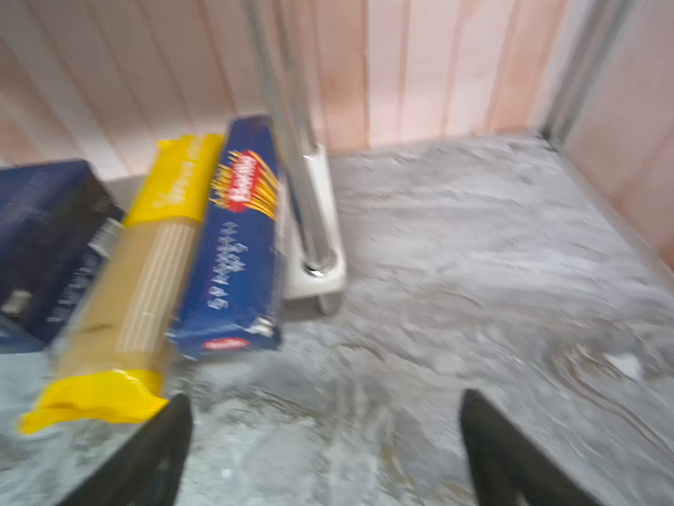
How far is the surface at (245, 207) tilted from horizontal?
approximately 1 degree
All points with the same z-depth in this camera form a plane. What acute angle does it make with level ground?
approximately 40 degrees
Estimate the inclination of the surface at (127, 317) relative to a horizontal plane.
approximately 5 degrees
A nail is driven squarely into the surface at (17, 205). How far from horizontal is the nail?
approximately 89 degrees
